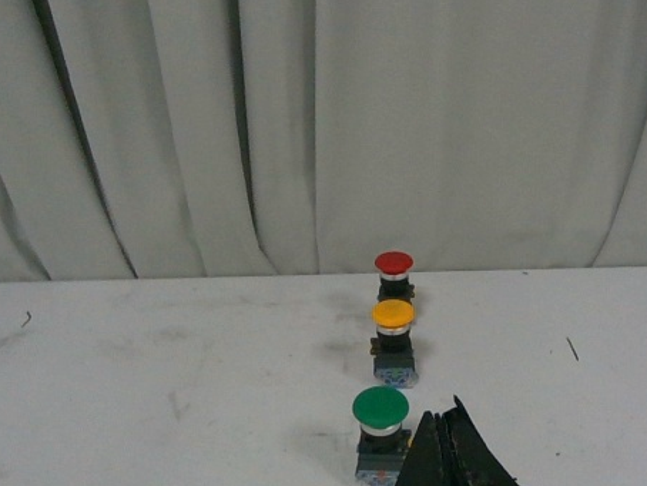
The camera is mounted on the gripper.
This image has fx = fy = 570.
To fit around the green button at [379, 408], the fingers should spread 0.037 meters.
Looking at the yellow button at [392, 312] and the green button at [379, 408], what sits nearer the lens is the green button.
